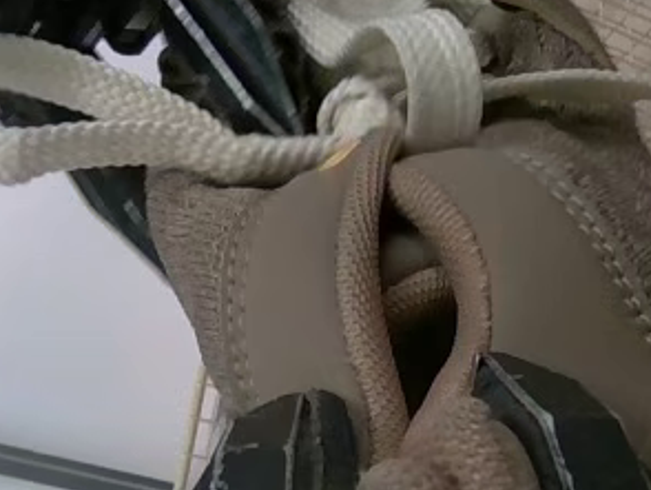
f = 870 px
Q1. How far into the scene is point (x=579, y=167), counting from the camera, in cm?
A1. It's 11.8 cm away.

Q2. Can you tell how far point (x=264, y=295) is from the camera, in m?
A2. Depth: 0.105 m.

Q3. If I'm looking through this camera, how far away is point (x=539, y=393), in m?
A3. I'd estimate 0.075 m.

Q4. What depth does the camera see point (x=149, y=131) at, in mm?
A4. It's about 122 mm away.

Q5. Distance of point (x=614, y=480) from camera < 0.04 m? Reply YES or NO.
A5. NO.

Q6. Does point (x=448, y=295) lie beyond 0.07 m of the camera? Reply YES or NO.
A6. YES.

